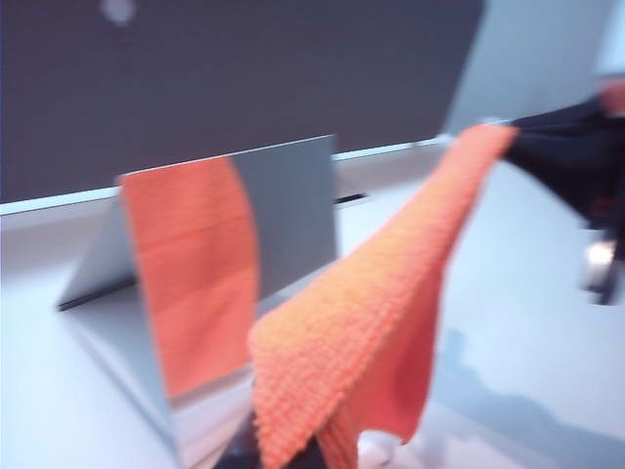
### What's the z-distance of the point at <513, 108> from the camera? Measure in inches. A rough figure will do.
Looks like 52 in.

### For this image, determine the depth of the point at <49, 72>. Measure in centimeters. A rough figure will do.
Its depth is about 49 cm.

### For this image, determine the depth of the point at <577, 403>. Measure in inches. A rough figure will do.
The point at <577, 403> sits about 19 in away.

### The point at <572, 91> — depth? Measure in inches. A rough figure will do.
I'd estimate 47 in.

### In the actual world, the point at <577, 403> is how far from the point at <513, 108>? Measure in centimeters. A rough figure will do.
Straight line: 105 cm.

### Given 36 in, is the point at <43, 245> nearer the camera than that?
yep

